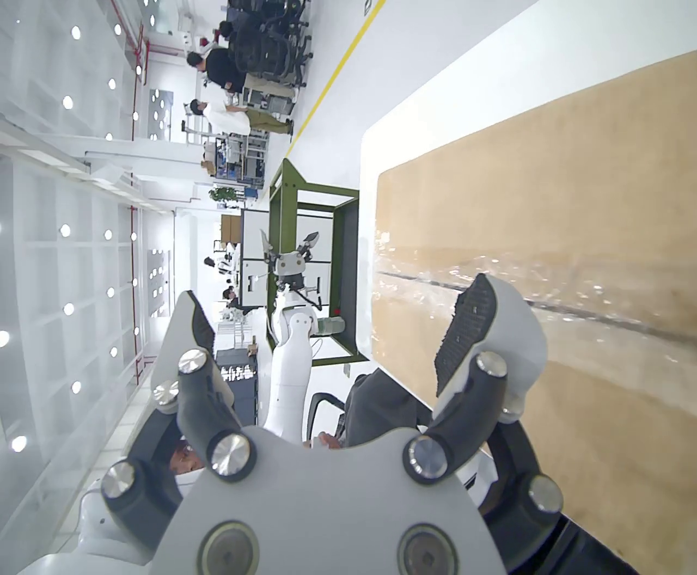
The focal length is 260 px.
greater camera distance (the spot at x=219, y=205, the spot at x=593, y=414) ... The spot at x=219, y=205
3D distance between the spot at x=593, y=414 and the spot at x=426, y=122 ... 1.7 feet
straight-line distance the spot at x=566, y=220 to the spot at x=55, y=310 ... 20.8 feet
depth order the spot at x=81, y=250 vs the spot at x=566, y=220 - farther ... The spot at x=81, y=250
